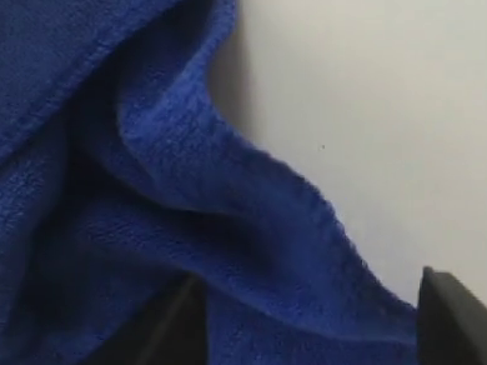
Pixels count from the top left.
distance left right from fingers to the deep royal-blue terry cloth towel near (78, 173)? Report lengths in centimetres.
Estimate: 5.9 cm to the left.
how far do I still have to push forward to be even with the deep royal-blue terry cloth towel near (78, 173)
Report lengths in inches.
Roughly 1.8 in.
